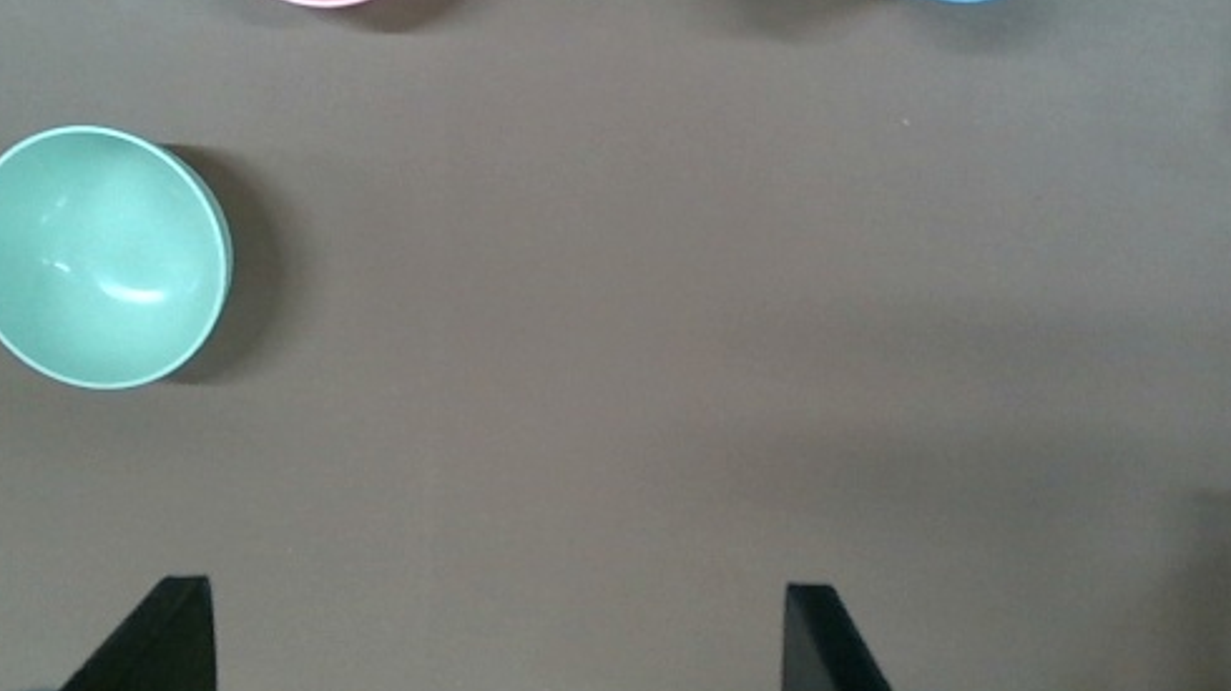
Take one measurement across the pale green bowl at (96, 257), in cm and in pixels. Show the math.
Physical span ≈ 13.7 cm
Edge pixels: (97, 126), (97, 388)
Apparent span = 388 - 126 = 262 px
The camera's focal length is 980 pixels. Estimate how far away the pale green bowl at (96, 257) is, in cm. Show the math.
Depth = focal length × physical span / apparent span = 980 × 13.7 / 262 = 51.2 cm
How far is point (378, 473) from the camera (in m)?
0.563
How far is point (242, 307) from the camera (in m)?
0.549
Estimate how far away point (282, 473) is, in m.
0.565
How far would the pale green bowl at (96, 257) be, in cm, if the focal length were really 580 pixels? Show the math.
Depth = focal length × physical span / apparent span = 580 × 13.7 / 262 = 30.3 cm
